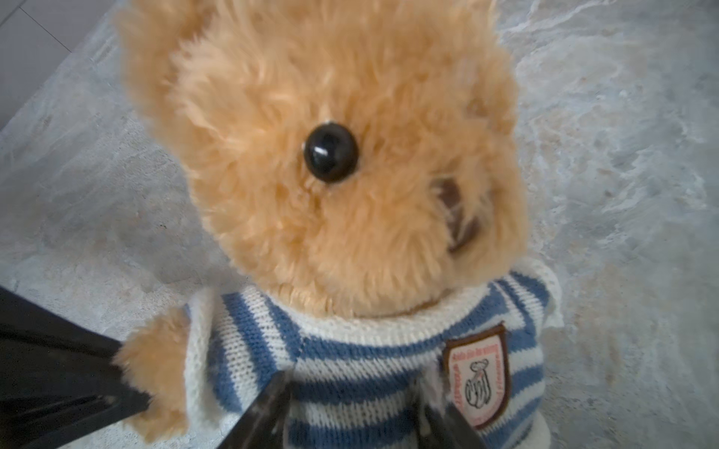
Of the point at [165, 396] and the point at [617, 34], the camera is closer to the point at [165, 396].
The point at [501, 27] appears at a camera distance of 24.6 cm.
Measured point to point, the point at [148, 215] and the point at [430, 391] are 30.0 cm apart.
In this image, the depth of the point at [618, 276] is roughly 16.7 cm.
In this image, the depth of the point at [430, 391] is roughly 8.2 cm.
